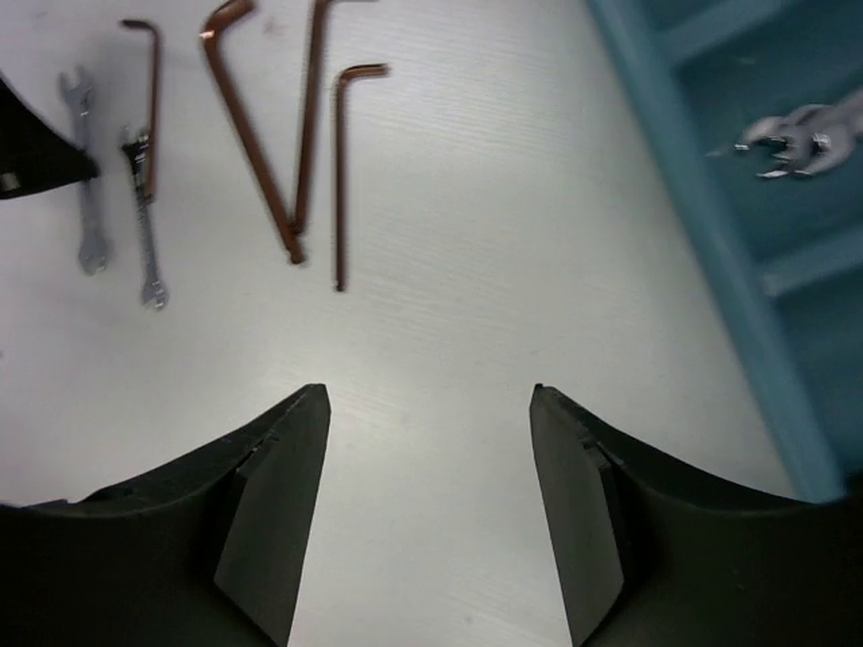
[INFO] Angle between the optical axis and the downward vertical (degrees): 16
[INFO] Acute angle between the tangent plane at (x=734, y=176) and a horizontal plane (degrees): 1
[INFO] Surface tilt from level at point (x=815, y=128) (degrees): 1
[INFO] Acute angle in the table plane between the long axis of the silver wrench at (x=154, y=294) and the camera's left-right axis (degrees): 85
